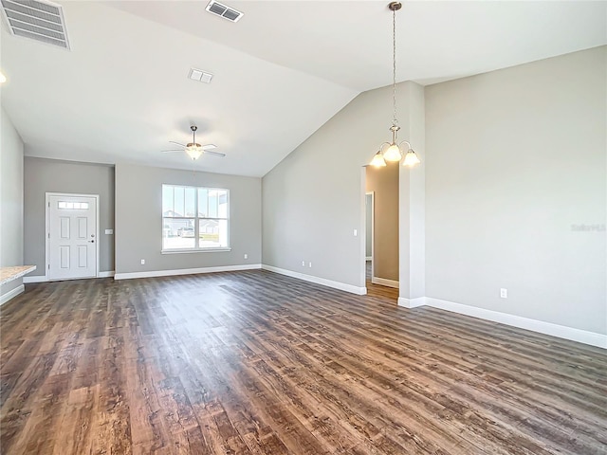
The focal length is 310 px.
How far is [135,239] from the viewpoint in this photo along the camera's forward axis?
7699mm

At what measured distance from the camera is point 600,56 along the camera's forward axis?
3.36m

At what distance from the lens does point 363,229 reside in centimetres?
582

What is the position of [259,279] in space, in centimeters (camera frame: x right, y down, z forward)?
(-107, 125, 754)

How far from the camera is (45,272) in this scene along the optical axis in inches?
282

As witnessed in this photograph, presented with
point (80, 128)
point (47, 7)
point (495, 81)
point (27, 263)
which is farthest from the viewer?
point (27, 263)

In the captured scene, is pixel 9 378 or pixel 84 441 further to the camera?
pixel 9 378

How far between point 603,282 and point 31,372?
18.8ft

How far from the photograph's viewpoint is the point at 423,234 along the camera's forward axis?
16.7 feet

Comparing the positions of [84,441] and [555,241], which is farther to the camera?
[555,241]

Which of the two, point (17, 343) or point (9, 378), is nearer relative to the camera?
point (9, 378)

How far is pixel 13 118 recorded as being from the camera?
5.41 metres

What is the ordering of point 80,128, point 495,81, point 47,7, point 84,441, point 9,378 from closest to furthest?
point 84,441
point 9,378
point 47,7
point 495,81
point 80,128

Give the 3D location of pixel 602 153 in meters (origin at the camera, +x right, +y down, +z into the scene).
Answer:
(3.25, -0.81, 3.37)

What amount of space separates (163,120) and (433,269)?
215 inches

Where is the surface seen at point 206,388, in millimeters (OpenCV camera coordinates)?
(-783, 1294, 2502)

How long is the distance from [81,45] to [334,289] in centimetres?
548

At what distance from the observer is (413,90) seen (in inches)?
193

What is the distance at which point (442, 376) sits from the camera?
8.82ft

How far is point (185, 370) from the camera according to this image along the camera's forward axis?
2.81m

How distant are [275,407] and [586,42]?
15.5 feet

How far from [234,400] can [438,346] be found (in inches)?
88.3

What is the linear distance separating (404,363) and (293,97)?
15.2 feet
